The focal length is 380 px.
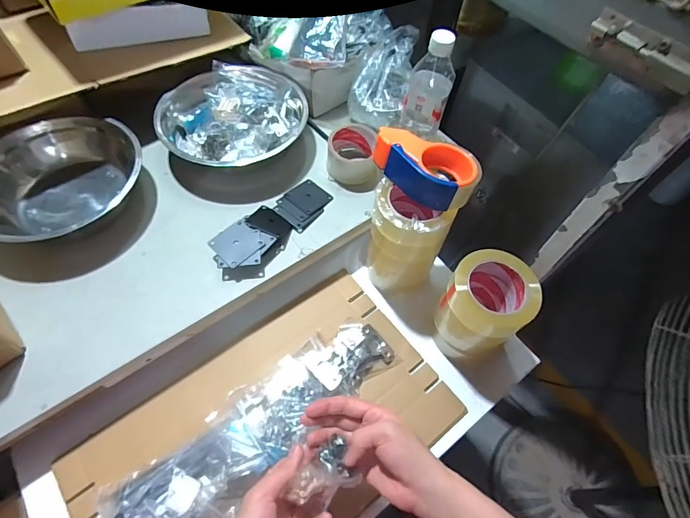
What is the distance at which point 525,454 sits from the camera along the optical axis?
119.8 centimetres

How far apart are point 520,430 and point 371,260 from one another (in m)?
0.953

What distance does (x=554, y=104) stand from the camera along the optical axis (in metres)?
0.689

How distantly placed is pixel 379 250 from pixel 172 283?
1.033ft

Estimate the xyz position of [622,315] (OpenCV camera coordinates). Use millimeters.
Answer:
(1294, 262, 1783)

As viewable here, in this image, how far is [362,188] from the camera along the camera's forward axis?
667 mm

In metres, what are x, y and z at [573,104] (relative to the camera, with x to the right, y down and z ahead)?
(0.406, -0.274, 0.677)

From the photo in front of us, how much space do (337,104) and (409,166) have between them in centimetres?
31.7

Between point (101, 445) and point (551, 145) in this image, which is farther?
point (551, 145)

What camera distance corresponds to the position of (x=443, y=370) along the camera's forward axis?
614 millimetres

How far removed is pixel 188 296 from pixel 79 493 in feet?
0.927

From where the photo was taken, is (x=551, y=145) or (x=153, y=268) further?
(x=551, y=145)

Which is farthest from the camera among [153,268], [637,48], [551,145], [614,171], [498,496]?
[498,496]

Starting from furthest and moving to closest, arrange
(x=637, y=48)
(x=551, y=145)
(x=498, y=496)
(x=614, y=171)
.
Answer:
1. (x=498, y=496)
2. (x=551, y=145)
3. (x=614, y=171)
4. (x=637, y=48)

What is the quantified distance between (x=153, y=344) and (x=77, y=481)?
19.7cm

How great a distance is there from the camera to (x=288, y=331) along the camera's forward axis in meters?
0.617

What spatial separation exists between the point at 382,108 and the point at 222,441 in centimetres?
58.3

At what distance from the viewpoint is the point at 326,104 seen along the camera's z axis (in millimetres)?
745

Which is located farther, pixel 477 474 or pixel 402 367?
pixel 477 474

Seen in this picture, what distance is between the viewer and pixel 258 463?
0.490 metres

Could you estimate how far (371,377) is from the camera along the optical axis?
0.592 m

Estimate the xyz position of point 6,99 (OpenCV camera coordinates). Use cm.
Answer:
(-49.2, -23.3, 55.9)

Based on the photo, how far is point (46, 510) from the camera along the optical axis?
49.2cm
